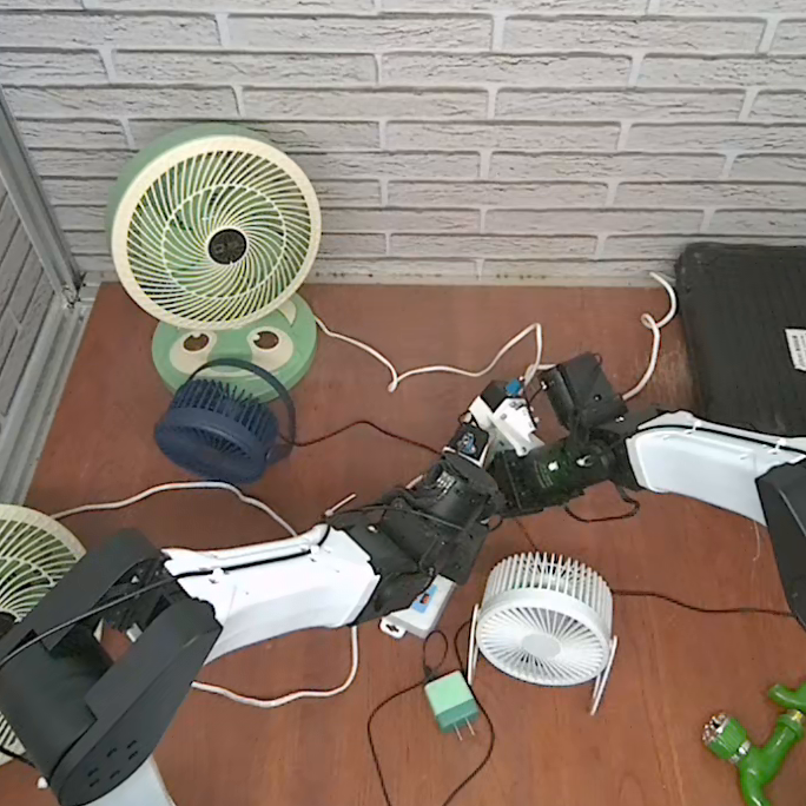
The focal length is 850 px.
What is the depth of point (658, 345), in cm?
111.1
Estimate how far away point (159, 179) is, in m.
0.879
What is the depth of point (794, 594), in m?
0.581
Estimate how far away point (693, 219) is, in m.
1.189
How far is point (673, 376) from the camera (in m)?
1.130
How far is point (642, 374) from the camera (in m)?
1.113
